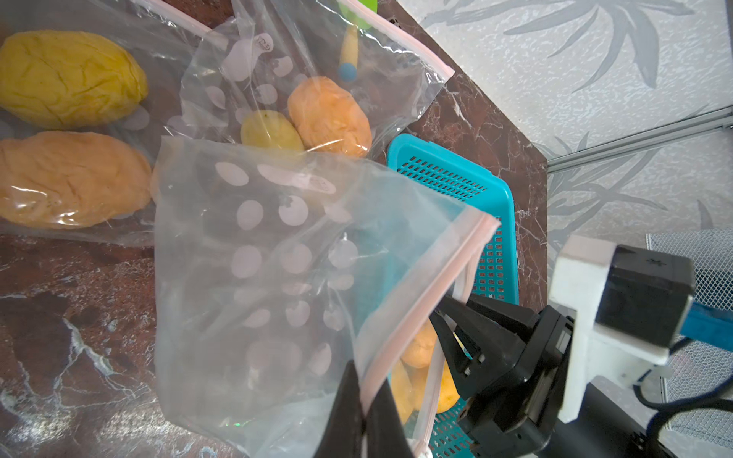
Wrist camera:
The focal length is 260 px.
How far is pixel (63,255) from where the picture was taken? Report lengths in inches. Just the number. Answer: 8
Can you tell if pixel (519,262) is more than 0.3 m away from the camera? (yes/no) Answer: Yes.
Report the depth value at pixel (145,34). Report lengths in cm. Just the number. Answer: 25
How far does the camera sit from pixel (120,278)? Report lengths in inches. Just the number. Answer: 9
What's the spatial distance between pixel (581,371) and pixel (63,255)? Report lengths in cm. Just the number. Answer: 36
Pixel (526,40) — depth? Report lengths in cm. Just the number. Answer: 52
